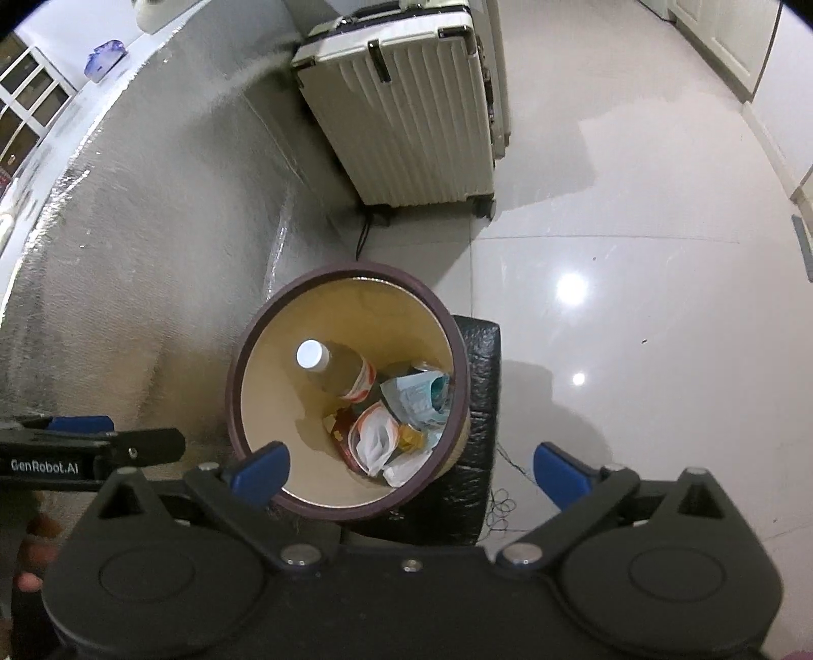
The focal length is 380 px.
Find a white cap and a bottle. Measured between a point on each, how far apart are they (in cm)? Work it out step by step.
White cap: at (311, 354), depth ≈ 38.6 cm
Bottle: at (337, 369), depth ≈ 41.4 cm
Gap in the image plane ≈ 2.8 cm
Depth gap = 41.4 - 38.6 = 2.8 cm
Distance = sqrt(gap in the image plane^2 + depth gap^2) = sqrt(2.8^2 + 2.8^2) = 4.0 cm
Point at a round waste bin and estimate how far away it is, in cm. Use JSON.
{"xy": [376, 310], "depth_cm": 42.1}
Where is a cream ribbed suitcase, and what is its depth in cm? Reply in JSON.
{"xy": [394, 86], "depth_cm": 56.6}
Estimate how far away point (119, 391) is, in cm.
28.8
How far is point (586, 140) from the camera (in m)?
0.936
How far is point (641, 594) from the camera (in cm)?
4.0
